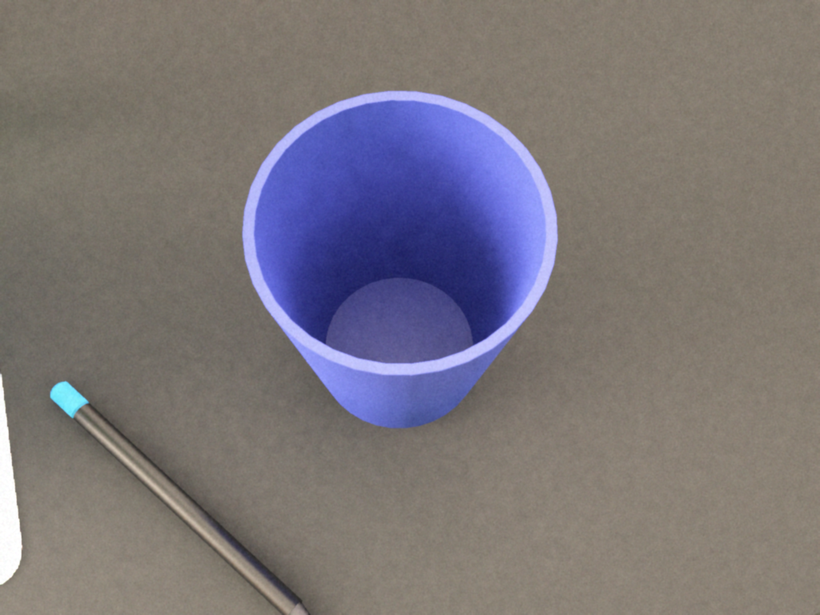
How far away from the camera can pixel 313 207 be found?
1.010ft

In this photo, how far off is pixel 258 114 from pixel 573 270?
0.458 ft

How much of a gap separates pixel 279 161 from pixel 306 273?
0.056 meters

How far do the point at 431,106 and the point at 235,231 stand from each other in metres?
0.124

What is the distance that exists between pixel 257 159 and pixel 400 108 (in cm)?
12.1

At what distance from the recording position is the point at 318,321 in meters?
0.348

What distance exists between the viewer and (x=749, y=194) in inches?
15.33

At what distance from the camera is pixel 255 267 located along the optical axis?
264 mm

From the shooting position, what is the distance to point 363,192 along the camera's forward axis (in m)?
0.319

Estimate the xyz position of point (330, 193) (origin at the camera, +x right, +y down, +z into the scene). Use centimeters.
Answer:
(-2.5, -3.5, 31.0)

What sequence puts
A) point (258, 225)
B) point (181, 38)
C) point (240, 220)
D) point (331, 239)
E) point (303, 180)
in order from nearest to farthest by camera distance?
point (258, 225), point (303, 180), point (331, 239), point (240, 220), point (181, 38)

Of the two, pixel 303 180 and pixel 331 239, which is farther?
pixel 331 239

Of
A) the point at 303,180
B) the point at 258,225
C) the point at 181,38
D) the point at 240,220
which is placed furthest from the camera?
the point at 181,38

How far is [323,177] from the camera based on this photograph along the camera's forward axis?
0.301 metres

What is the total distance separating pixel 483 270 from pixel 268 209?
0.084 metres

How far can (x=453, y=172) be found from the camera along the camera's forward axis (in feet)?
1.006

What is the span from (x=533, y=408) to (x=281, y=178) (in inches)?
5.19

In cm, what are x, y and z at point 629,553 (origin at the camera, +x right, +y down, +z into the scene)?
(7.4, 8.3, 33.9)

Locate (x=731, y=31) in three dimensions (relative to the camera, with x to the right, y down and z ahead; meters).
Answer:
(0.134, -0.115, 0.417)

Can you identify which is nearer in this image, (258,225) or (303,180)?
(258,225)

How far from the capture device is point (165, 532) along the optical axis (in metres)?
0.340

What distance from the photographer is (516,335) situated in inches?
14.46

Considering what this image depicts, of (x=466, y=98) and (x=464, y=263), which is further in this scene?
(x=466, y=98)
